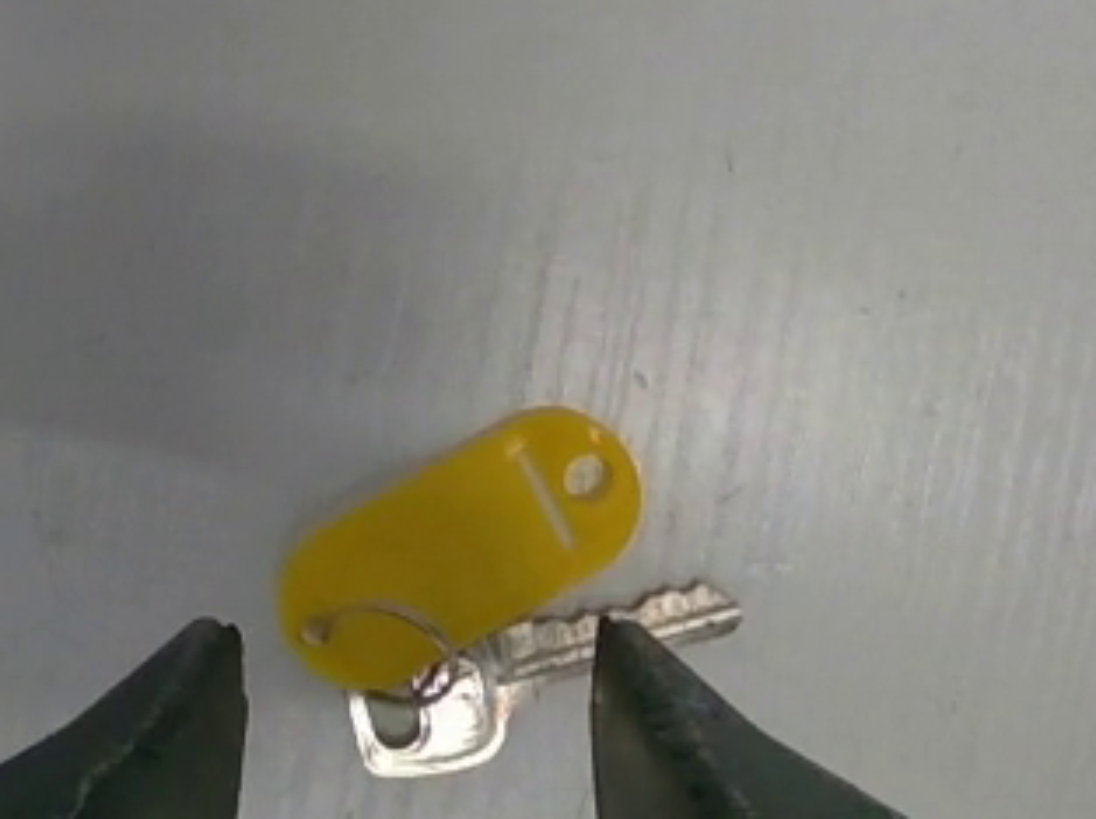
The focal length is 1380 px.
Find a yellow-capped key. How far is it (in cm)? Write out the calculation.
Position in the image: (516, 516)
Edge pixels: (291, 643), (627, 455)
Span in the image = √((627 − 291)² + (643 − 455)²) = 385 px
True span ≈ 4.8 cm
Distance from the camera = focal length × true span / span in the image = 1380 × 4.8 / 385 = 17.2 cm
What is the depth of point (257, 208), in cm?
16.4
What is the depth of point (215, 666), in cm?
13.2
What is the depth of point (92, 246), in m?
0.163
